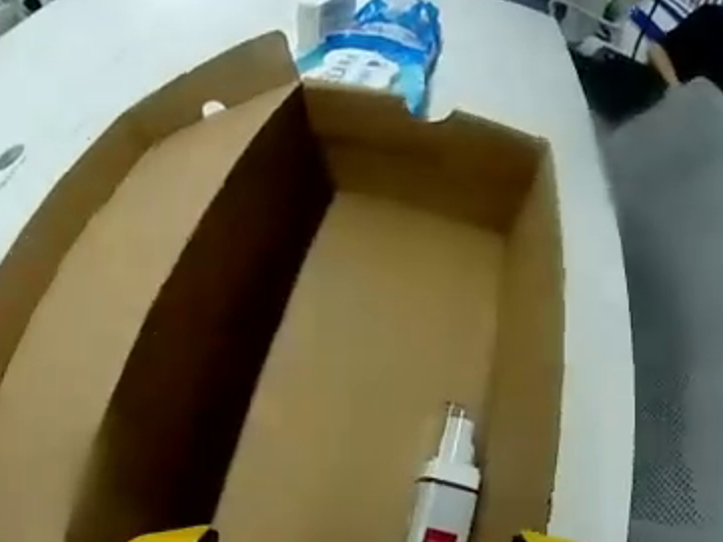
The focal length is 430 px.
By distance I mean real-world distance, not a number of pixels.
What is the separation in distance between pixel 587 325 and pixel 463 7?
606 millimetres

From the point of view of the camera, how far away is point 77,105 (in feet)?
1.228

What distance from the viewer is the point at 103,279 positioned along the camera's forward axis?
0.597 feet

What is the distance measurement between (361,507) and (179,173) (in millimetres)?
205

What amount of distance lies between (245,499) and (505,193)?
9.38 inches

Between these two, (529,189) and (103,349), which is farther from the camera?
(529,189)

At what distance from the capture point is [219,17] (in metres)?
0.509

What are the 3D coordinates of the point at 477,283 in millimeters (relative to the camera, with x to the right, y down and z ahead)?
(76, 7, 269)

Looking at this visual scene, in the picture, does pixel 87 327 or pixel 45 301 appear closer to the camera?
pixel 87 327

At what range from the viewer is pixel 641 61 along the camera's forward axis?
1.065 m

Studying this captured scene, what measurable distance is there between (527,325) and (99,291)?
20.9 centimetres

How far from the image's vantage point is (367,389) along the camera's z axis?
22.1 cm

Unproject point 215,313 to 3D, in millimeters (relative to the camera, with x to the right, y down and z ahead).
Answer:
(-69, 18, 189)

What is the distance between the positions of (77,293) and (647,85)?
4.697 feet

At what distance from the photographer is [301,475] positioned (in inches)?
7.52

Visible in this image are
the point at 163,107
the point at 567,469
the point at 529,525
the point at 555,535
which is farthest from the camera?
the point at 163,107

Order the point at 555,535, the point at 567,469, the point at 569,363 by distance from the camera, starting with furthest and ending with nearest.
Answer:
the point at 569,363 > the point at 567,469 > the point at 555,535

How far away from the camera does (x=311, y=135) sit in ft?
0.857

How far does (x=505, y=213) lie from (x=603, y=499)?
197 millimetres

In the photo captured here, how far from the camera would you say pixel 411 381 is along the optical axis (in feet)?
0.741

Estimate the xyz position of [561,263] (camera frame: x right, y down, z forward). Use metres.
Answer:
(0.088, -0.006, 0.173)

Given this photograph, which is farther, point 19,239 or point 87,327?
point 19,239

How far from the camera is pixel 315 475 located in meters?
0.192
